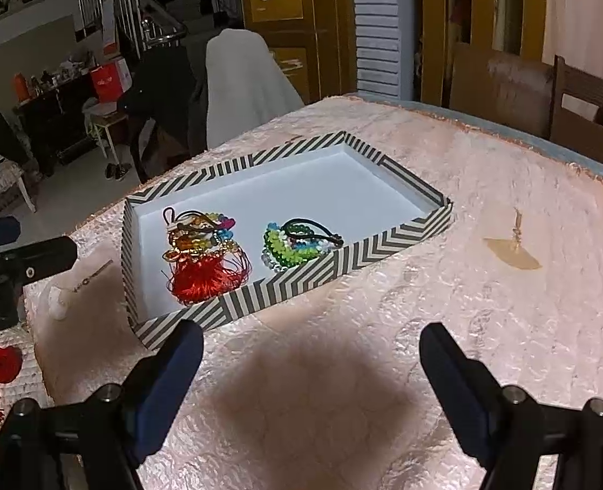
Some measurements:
the point at column 510, row 135 distance from lens (m)	0.54
the point at column 117, row 274 camera distance (m)	0.33
the point at column 374, row 262 distance from lens (m)	0.32
the point at column 171, row 356 observed depth (m)	0.09
distance from camera to the point at column 83, row 104 (m)	2.62
